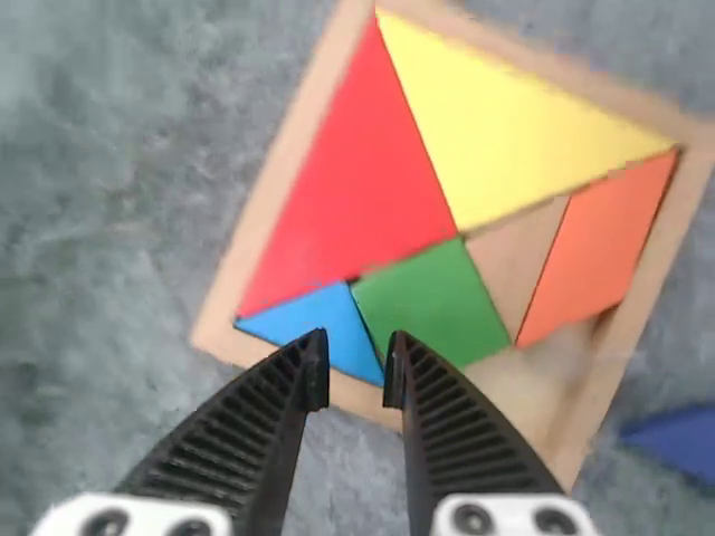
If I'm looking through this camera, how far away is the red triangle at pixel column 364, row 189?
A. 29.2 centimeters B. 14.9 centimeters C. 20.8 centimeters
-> B
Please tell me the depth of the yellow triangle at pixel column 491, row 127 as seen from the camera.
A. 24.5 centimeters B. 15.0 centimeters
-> B
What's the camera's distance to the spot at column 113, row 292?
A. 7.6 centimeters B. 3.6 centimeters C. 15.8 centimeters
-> C
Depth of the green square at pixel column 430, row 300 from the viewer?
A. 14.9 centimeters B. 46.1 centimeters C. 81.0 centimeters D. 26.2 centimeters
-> A
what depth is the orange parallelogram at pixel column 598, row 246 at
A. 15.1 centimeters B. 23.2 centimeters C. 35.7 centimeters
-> A
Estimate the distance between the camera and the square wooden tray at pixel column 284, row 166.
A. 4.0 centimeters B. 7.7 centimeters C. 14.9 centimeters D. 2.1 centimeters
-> C
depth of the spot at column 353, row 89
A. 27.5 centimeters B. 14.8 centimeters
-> B
